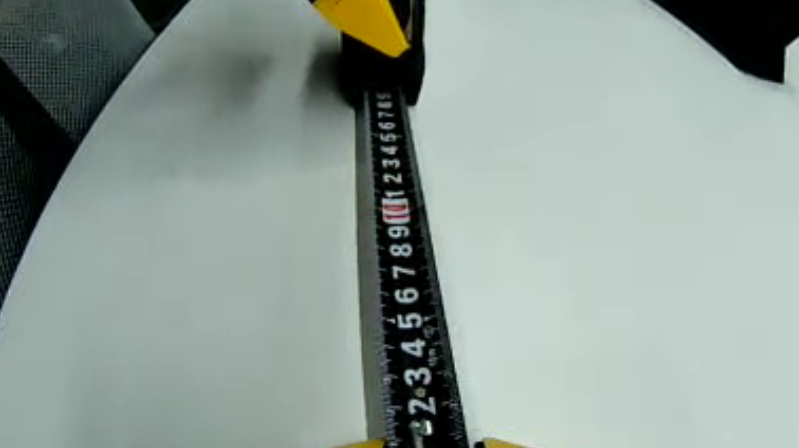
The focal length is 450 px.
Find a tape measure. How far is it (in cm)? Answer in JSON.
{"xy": [409, 343], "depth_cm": 14.0}
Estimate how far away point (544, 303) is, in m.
0.170
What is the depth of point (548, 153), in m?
0.229
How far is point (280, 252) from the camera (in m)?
0.177
